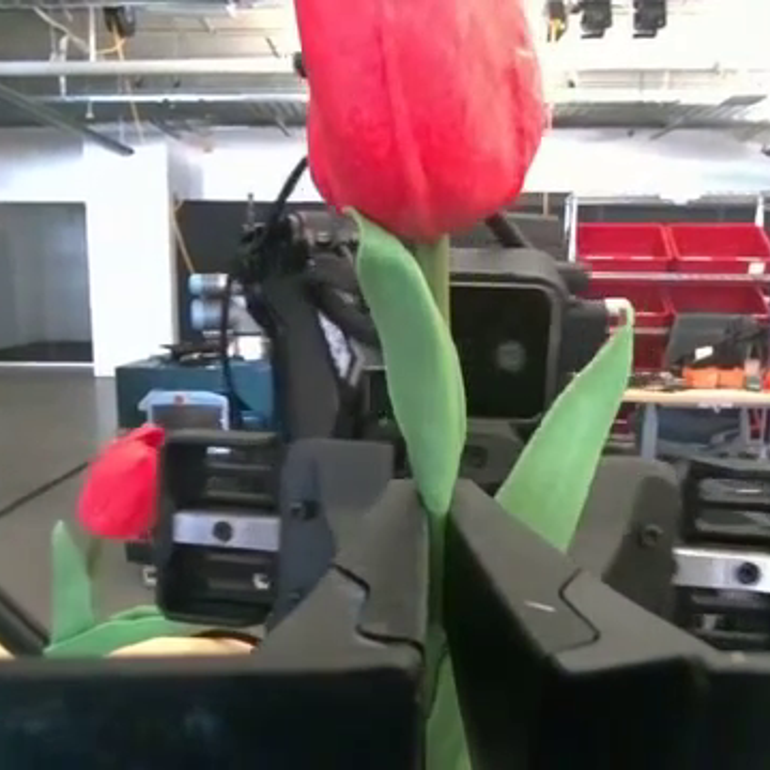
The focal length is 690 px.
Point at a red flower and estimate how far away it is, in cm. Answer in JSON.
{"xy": [116, 510], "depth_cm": 24.7}
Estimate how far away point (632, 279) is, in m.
3.733
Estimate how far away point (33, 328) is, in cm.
508.9
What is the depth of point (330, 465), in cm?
17.9
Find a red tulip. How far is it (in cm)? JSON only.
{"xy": [428, 116], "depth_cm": 8.5}
